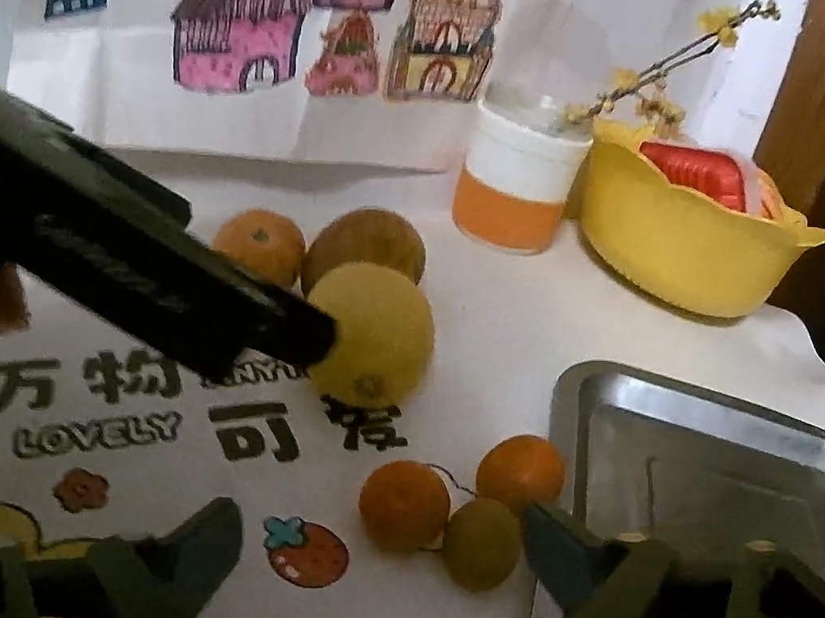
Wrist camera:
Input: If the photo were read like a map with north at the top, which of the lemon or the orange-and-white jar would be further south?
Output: The lemon
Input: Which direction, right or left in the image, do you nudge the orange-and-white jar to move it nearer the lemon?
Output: Left
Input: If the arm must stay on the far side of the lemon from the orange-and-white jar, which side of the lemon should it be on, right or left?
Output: Left
